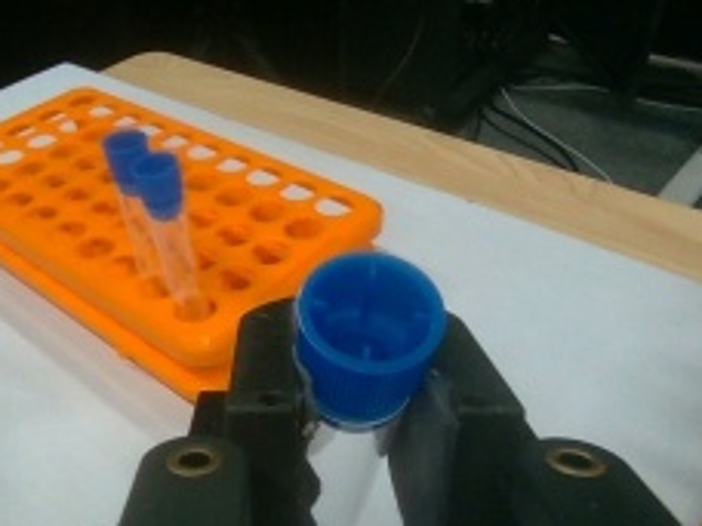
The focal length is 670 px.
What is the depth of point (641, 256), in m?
0.376
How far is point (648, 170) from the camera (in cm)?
153.9
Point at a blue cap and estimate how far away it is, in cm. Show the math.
Location: (367, 306)
Edge pixels: (371, 253), (371, 426)
Size in pixels = 426 - 253 = 173 px
True size ≈ 2.3 cm
Distance from the camera = focal length * true size / size in pixels = 670 * 2.3 / 173 = 8.9 cm
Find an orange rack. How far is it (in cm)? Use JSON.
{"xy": [23, 186], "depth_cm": 35.0}
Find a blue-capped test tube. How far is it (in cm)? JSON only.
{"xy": [158, 186], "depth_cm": 22.0}
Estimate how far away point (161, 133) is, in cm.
38.2
